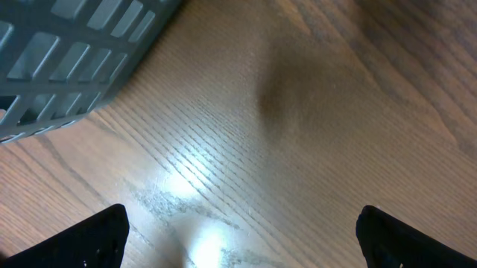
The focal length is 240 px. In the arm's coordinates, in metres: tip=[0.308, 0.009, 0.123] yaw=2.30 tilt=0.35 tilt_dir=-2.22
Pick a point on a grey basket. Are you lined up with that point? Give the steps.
Grey basket: pixel (75, 42)
Spot straight below the gripper: (249, 154)
Gap right in the picture: about -0.088 m
Gap up in the picture: about 0.077 m
Picture right, in the arm's axes = (cos(yaw), sin(yaw)) = (cos(2.30), sin(2.30)) = (-0.666, 0.746)
Picture up, in the arm's axes = (-sin(yaw), cos(yaw)) = (-0.746, -0.666)
Move = gap right * picture right + gap up * picture up = -0.088 * (-0.666, 0.746) + 0.077 * (-0.746, -0.666) = (0.001, -0.117) m
Target = tip + move = (0.308, 0.009) + (0.001, -0.117) = (0.309, -0.108) m
Length of the move = sqrt(0.001^2 + (-0.117)^2) = 0.117 m
Lined up (within 0.02 m)? 0.117 >= 0.02, so no
